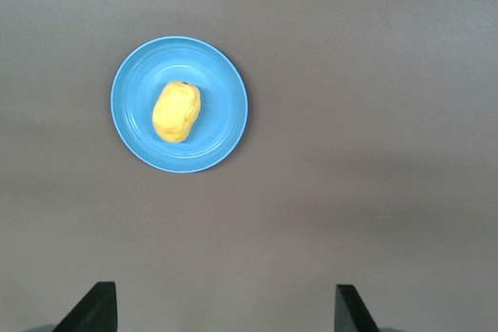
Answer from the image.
- If the end effector should aim straight at the small yellow-orange lumpy potato located at x=177, y=106, what in-plane move is needed, in centimetres?
- 9.0 centimetres to the left and 8.7 centimetres up.
- Which way, and how far, should the hand shift sideways to be centered on the light-blue plate located at x=169, y=59, in centimetres?
- Looks like 10.8 centimetres to the left.
- How much further along its pointing direction must the tool tip go to reach the level of the light-blue plate located at x=169, y=59, in centimetres?
- Still 39.8 centimetres.
- on the wrist cam picture how far up or down is the light-blue plate located at x=169, y=59 from where the fingers aim
Measure in centimetres.
- Move 15.6 centimetres up.
- how far ahead along the gripper direction is the small yellow-orange lumpy potato located at x=177, y=106
Measure in centimetres.
- The small yellow-orange lumpy potato located at x=177, y=106: 36.0 centimetres.
